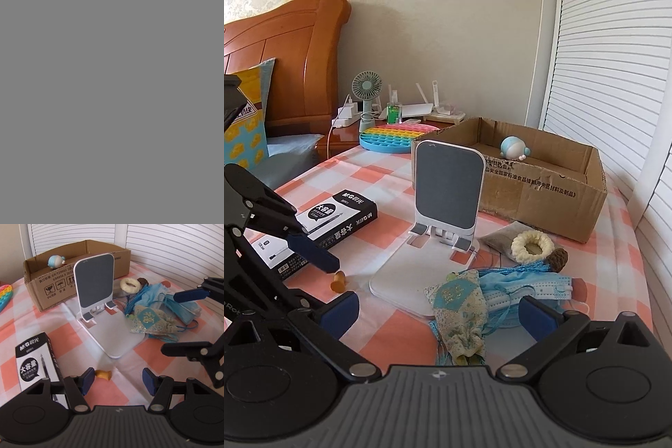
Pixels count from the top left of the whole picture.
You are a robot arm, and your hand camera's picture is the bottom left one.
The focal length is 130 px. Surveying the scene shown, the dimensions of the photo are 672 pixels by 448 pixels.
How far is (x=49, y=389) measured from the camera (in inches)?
2.86

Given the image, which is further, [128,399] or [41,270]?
[41,270]

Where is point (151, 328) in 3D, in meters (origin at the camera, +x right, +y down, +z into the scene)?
(0.061, -0.011, 0.192)

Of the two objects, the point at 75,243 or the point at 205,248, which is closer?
the point at 205,248

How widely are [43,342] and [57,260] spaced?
0.947ft

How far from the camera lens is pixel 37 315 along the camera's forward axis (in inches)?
9.47

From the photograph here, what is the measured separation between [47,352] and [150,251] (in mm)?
462

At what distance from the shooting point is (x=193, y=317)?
0.669ft

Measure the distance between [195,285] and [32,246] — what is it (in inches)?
41.81

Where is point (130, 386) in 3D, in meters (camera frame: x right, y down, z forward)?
(0.023, 0.066, 0.158)

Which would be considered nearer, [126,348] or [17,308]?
[126,348]

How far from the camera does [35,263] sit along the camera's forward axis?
1.097 ft

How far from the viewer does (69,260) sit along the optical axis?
15.35 inches

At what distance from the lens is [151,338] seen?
20.6 centimetres

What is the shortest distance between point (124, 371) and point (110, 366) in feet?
0.063

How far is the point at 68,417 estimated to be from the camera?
0.161 ft

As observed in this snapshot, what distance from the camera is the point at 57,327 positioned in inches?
8.74
